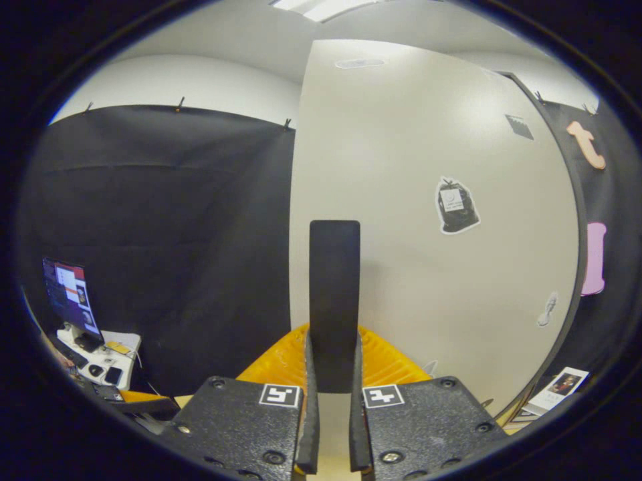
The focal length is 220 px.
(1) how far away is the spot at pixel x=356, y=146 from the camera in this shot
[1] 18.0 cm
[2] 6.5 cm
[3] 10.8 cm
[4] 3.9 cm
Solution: [1]
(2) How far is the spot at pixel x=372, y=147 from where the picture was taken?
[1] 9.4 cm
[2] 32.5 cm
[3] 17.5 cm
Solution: [3]
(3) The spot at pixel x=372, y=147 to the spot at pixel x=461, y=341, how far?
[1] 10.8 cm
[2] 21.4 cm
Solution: [2]
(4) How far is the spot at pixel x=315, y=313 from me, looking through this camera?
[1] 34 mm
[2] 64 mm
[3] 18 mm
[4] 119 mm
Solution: [4]
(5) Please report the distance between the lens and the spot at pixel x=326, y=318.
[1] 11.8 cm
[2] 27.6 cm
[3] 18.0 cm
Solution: [1]
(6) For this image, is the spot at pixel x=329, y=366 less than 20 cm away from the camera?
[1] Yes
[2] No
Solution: [1]
